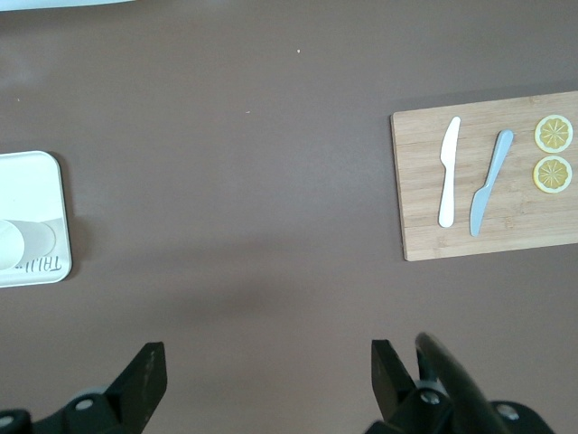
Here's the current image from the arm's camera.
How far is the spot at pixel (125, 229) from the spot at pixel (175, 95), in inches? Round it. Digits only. 9
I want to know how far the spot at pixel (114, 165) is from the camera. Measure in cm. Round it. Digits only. 58
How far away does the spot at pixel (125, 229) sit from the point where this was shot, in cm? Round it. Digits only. 58
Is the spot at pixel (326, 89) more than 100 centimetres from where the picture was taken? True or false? false
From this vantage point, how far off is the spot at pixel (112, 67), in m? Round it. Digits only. 0.57
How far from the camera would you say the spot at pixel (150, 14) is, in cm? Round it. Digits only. 56
